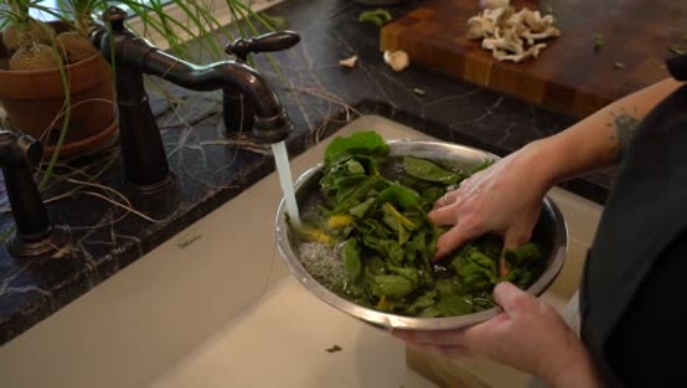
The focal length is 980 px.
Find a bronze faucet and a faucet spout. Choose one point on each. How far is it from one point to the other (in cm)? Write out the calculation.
Bronze faucet: at (187, 77), depth ≈ 120.8 cm
Faucet spout: at (198, 75), depth ≈ 119.7 cm
Offset in the image plane ≈ 1.6 cm
Depth offset = 120.8 - 119.7 = 1.1 cm
Total distance = √(offset in the image plane² + depth offset²) = √(1.6² + 1.1²) = 1.9 cm
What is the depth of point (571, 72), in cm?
156.5
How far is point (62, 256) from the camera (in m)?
1.273
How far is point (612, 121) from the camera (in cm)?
119.6
